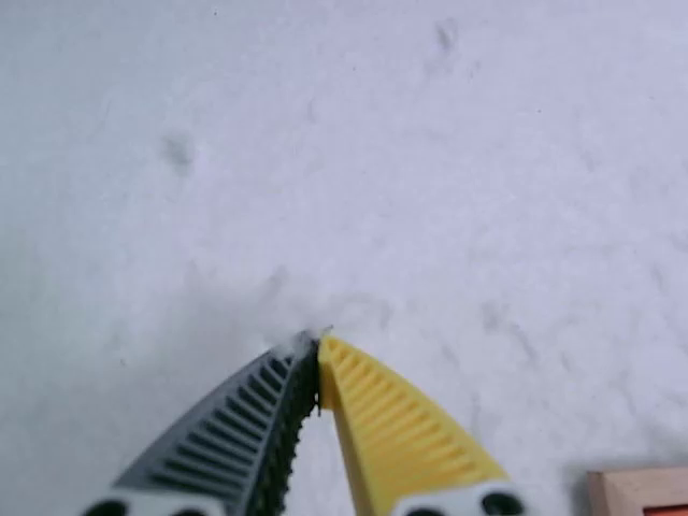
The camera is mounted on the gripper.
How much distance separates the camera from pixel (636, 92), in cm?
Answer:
19.5 centimetres
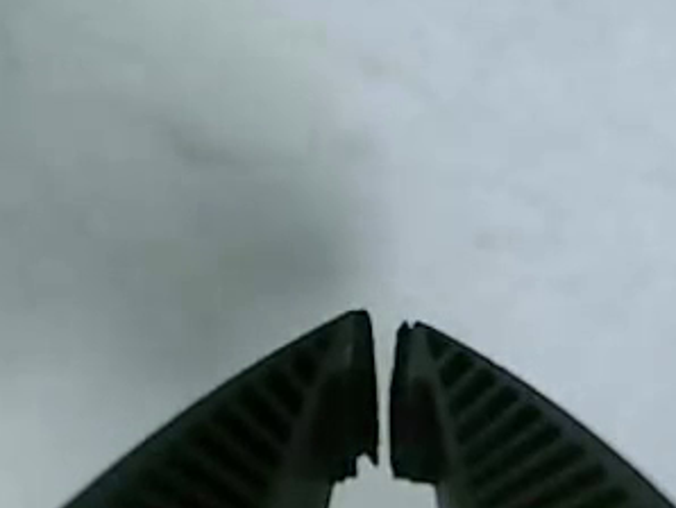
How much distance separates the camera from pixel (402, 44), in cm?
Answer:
12.7 centimetres
